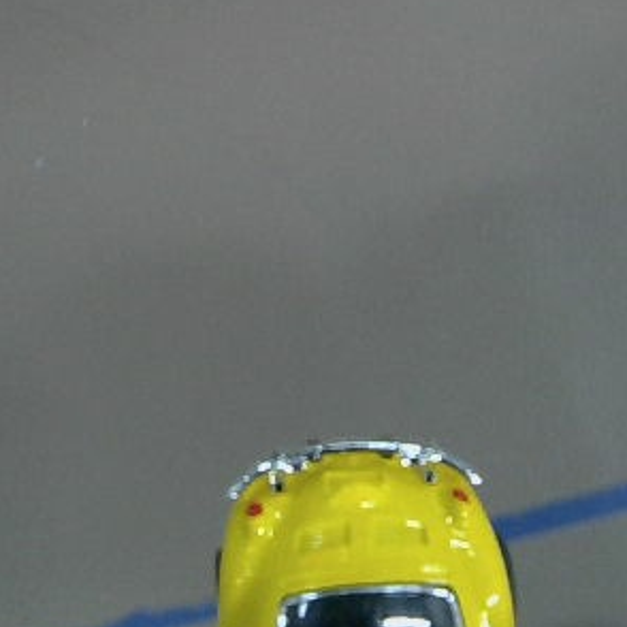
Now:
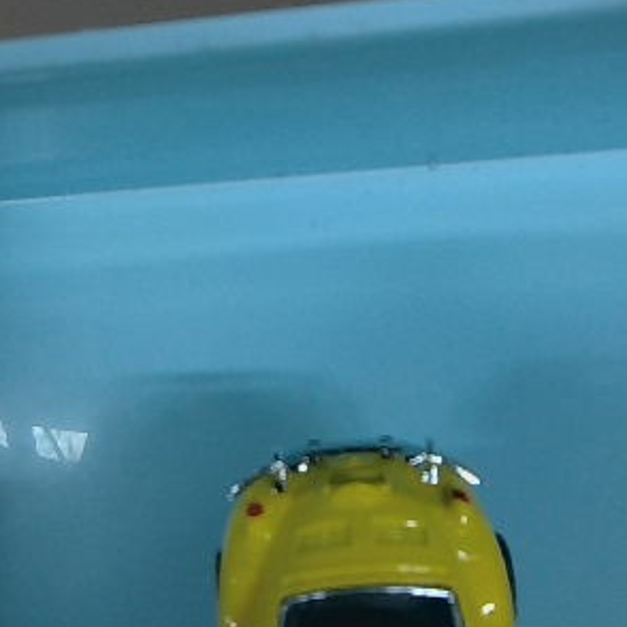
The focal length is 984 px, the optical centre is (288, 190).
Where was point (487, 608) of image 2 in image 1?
moved
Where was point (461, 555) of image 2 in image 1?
moved
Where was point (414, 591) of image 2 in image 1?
moved
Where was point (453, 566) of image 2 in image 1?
moved
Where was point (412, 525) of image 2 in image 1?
moved
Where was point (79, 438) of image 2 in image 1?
out of view
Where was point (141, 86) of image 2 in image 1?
out of view
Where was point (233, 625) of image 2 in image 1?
moved
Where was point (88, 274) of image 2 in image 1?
out of view
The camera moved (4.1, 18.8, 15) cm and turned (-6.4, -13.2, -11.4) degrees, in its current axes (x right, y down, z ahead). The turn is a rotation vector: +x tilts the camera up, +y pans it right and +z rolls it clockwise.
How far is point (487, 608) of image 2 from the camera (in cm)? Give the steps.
Same point in image 1: it moved, so can't triangulate
Depth by eye ≈ 13.5 cm
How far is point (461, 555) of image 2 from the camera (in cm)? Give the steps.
Same point in image 1: it moved, so can't triangulate
Depth by eye ≈ 13.9 cm
